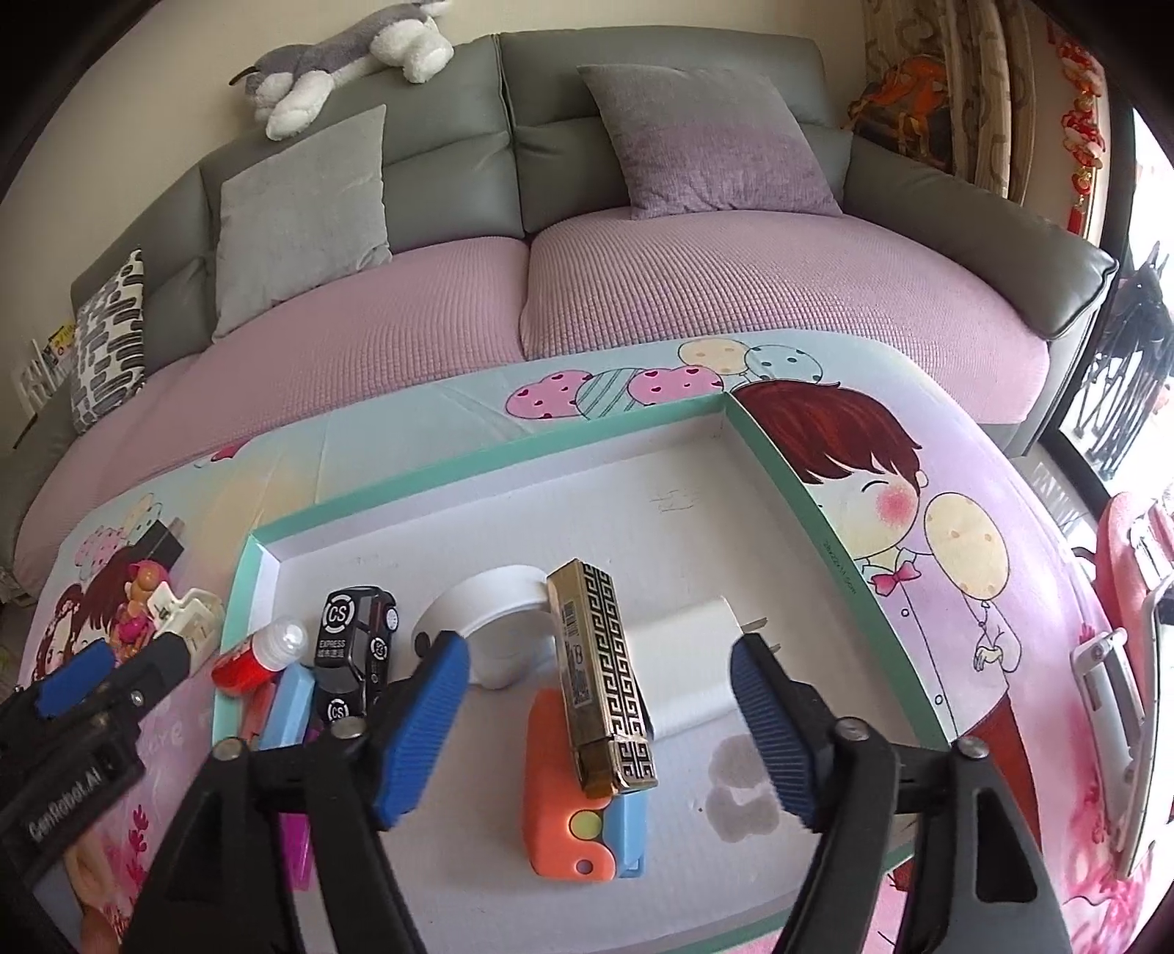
The black toy car near (352,657) and the slim rectangular gold box near (601,693) sit about 109mm from each other.
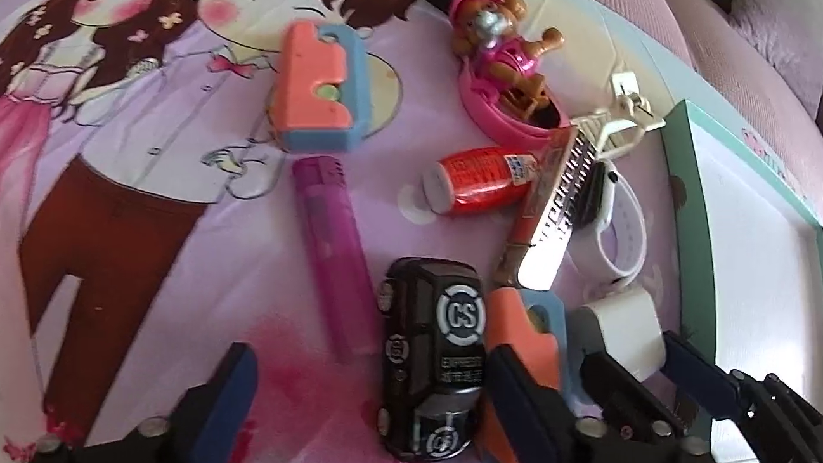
The small black toy car near (428,300) and the purple lighter near (336,257) sit about 40mm from each other.
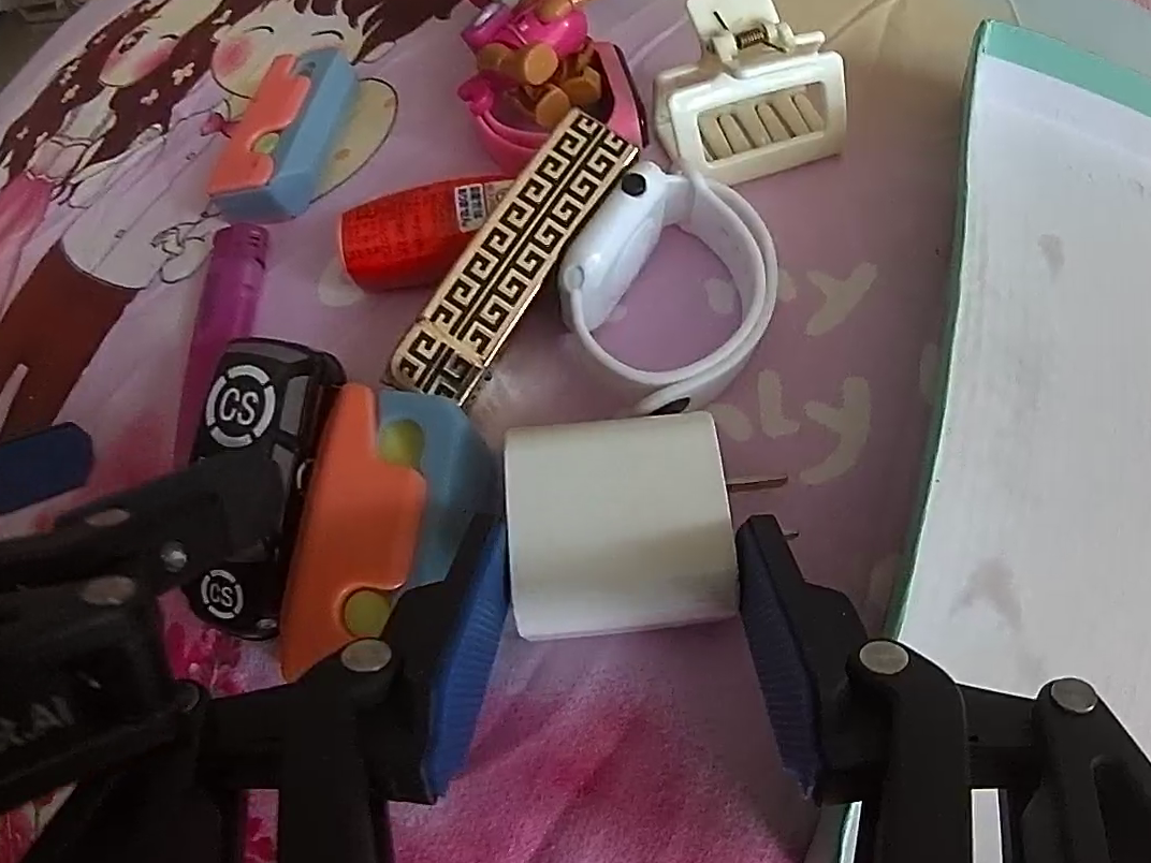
The gold patterned bar near (470,316) and the white watch near (649,200) sit about 48mm from each other.
